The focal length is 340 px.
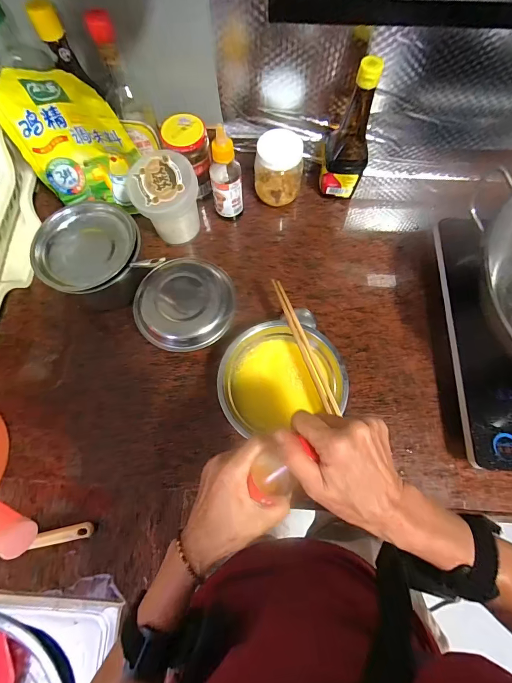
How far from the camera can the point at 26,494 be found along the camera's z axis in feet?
1.532

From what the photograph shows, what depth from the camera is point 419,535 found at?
0.859ft

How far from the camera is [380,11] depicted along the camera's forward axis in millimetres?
461

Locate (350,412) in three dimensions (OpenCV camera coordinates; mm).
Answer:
(140, 106, 501)

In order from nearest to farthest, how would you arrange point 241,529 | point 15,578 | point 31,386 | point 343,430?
point 343,430 → point 241,529 → point 15,578 → point 31,386

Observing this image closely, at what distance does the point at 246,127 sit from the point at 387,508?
599mm

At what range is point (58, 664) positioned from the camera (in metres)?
0.425

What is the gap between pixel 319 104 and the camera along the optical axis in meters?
0.566

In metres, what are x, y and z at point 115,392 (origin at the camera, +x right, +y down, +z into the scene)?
(-0.213, 0.078, 0.513)

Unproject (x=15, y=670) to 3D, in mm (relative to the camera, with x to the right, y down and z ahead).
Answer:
(-353, 483, 497)

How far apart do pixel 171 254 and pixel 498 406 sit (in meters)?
0.553

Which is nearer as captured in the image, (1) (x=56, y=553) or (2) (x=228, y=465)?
(2) (x=228, y=465)

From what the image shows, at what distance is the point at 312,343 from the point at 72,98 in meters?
0.463

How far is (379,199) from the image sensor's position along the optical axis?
0.701 metres

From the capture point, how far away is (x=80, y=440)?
0.495 m

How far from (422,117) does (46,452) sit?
0.776 m

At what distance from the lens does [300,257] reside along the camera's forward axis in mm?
592

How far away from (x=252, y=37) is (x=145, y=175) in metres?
0.354

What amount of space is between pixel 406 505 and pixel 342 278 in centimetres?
39.0

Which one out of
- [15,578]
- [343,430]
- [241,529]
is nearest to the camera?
[343,430]

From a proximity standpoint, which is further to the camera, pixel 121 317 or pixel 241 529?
pixel 121 317

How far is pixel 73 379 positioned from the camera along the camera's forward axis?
1.719 feet

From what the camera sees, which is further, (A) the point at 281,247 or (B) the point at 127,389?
(A) the point at 281,247
